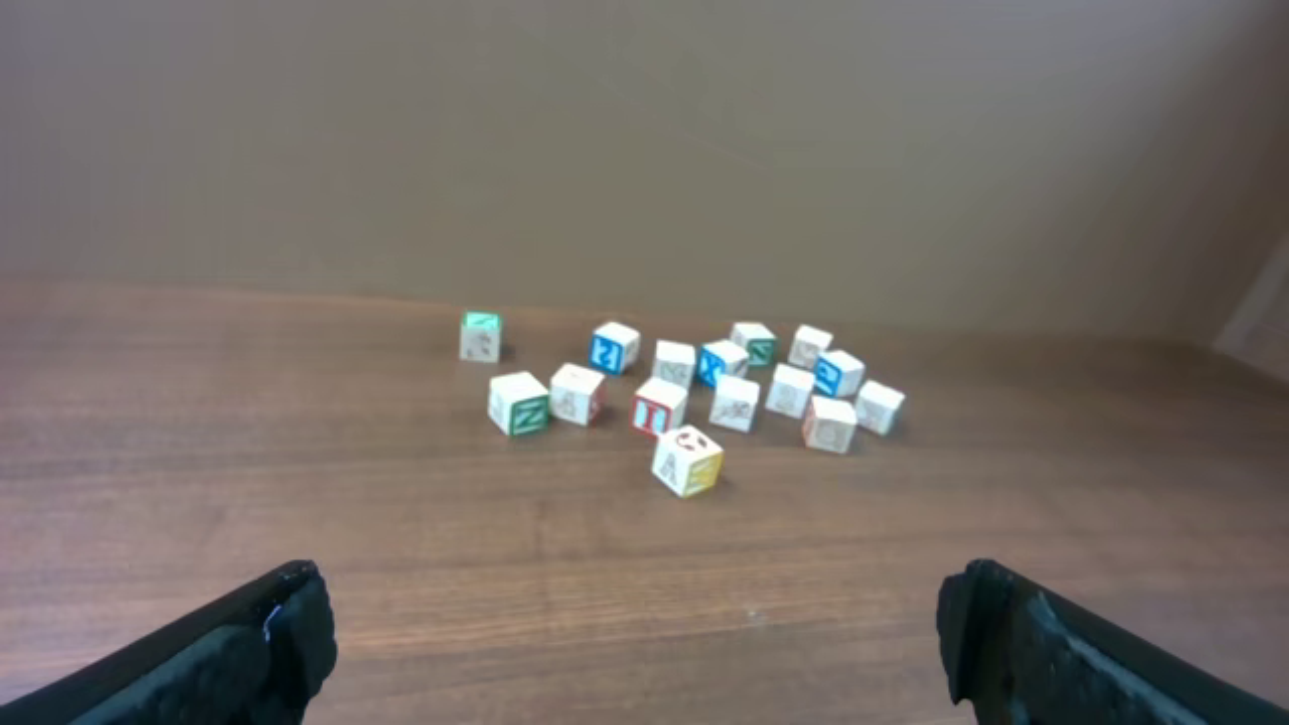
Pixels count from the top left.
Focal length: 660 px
**Question:** If the image is cropped to the columns between its left edge and the soccer-ball cube seen at (687, 454)'s center, is the green-marked cube seen at (480, 323)'s center inside the crop?
**Answer:** Yes.

**Question:** Which side of the green-marked cube seen at (480, 323), right or left in the camera view, faces away from the soccer-ball cube seen at (687, 454)?
**Answer:** Left.

